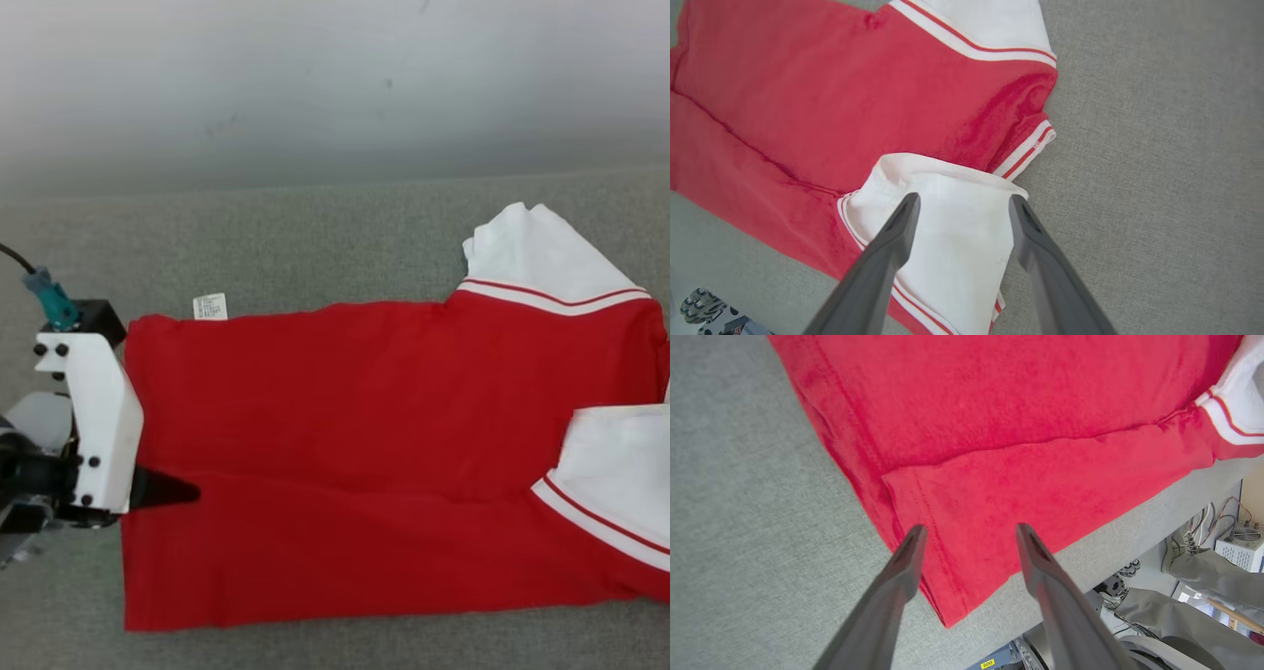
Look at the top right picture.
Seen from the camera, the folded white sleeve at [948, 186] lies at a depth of sixteen centimetres.
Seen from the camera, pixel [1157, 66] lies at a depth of eighteen centimetres.
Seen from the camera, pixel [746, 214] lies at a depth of twenty-one centimetres.
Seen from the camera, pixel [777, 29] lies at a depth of twenty-two centimetres.
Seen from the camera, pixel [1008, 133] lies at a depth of eighteen centimetres.
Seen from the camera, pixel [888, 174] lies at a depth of sixteen centimetres.
